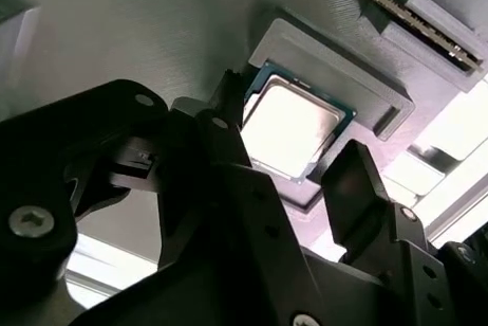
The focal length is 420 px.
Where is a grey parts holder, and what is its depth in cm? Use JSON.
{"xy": [320, 62], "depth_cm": 13.8}
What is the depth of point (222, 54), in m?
0.15
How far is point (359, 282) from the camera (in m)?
0.09
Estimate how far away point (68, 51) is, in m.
0.15
